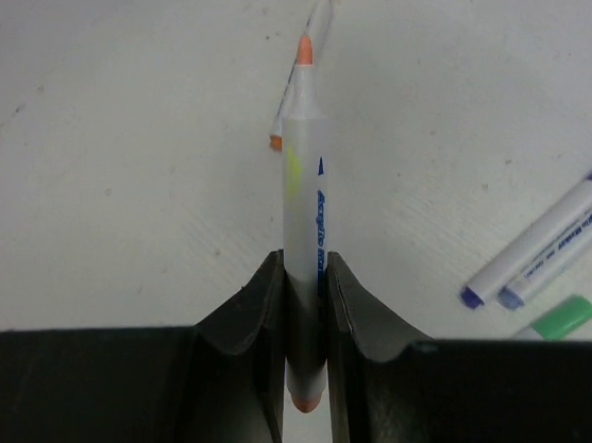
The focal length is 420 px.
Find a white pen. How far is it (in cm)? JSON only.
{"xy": [306, 124], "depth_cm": 11.8}
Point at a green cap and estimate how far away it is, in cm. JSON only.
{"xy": [575, 310], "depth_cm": 21.3}
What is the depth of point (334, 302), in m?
0.097
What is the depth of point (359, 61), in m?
0.251
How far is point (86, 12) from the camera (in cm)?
28.7
